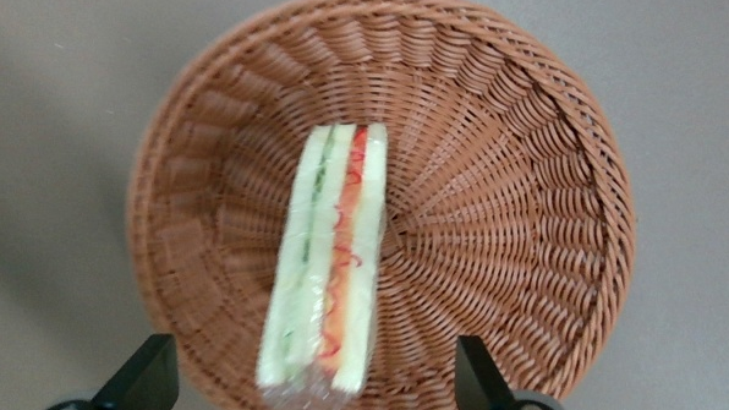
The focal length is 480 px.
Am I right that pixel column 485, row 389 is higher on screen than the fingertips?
No.

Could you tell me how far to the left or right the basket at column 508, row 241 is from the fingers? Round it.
Close to 4 in right.

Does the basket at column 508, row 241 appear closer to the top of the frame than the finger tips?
Yes.

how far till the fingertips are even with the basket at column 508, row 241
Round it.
About 6 in, forward only.

